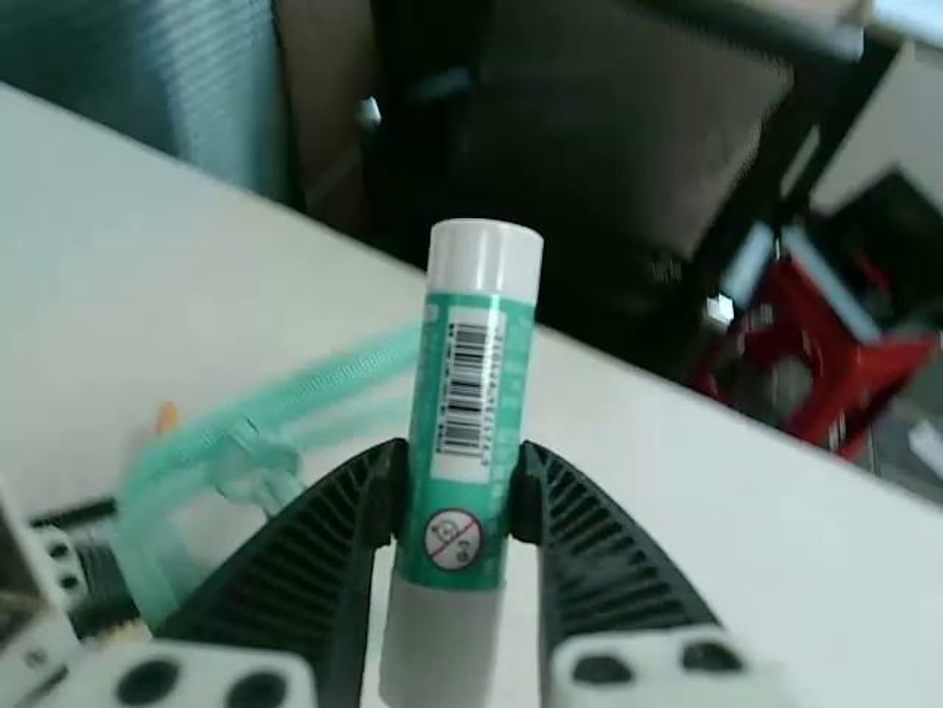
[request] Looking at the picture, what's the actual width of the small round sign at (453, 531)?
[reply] 1.1 centimetres
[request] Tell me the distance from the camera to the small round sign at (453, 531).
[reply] 12.9 centimetres
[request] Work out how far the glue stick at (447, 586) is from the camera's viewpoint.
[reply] 12.8 centimetres
